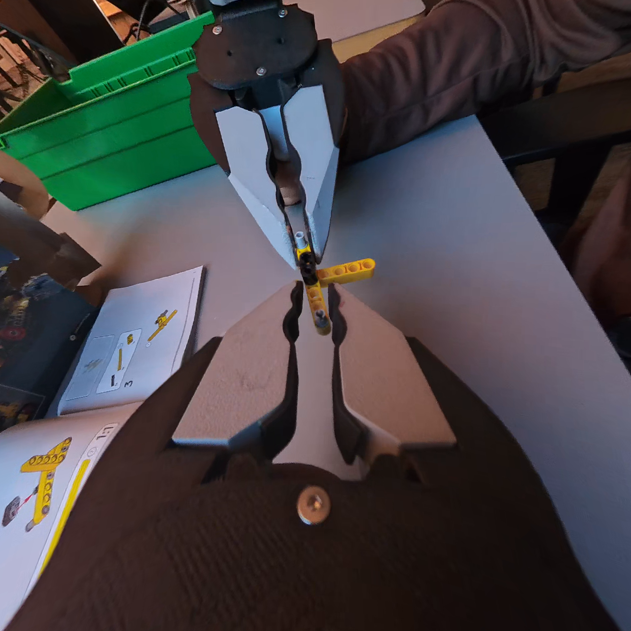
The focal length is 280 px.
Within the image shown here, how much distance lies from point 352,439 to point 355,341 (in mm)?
31

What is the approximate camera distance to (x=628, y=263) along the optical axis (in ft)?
0.687

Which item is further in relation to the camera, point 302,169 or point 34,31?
point 34,31

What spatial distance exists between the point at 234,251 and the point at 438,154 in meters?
0.216

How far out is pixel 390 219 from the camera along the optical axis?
23.6 centimetres

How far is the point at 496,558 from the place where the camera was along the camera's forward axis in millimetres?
44

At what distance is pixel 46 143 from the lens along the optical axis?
0.313m

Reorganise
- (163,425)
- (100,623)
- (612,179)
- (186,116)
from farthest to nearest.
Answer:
1. (612,179)
2. (186,116)
3. (163,425)
4. (100,623)

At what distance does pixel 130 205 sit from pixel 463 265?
39.9cm

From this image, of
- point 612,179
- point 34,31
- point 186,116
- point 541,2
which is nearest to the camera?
point 541,2

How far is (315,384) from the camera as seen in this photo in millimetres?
179

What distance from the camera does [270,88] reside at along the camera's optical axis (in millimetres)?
165

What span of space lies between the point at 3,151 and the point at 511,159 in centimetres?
55.9

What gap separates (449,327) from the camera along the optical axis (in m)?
0.175

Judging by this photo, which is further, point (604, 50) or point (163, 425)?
point (604, 50)

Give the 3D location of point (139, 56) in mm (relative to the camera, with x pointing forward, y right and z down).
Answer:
(408, -258, -383)

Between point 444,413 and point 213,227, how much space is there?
0.948 feet

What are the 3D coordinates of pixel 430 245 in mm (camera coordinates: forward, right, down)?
(212, 88, -54)

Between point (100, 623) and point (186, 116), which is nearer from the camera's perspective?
point (100, 623)

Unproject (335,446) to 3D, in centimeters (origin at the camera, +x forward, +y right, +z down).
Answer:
(15.7, 1.2, 7.3)

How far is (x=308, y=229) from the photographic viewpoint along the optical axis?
0.483 ft

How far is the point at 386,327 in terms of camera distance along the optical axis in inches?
3.89

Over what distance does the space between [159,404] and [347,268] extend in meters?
0.106
